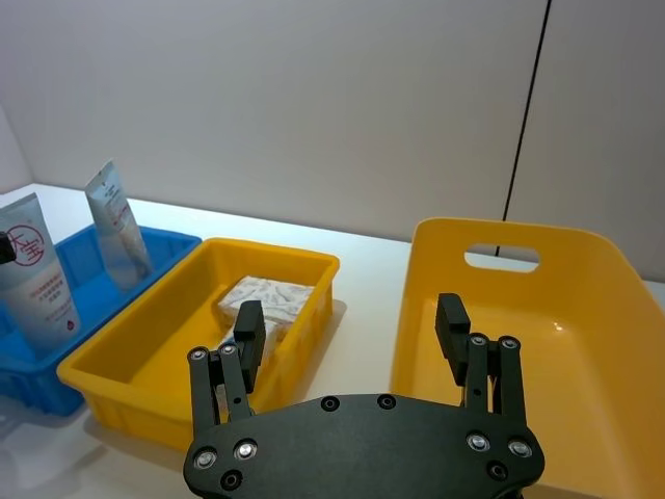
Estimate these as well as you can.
Using depth, how far is the surface at (257, 55) from the pale-blue pouches @ (37, 276)? Use cm.
=> approximately 39.8 centimeters
Using depth, how far is the surface at (464, 266) from the surface at (135, 40)? Use cm.
=> approximately 58.8 centimeters
Using depth, how far is the surface at (416, 370) from the surface at (127, 173)? Use cm.
=> approximately 64.0 centimeters
Using depth, how far is the surface at (111, 194) from the surface at (301, 292)? Use cm.
=> approximately 23.1 centimeters
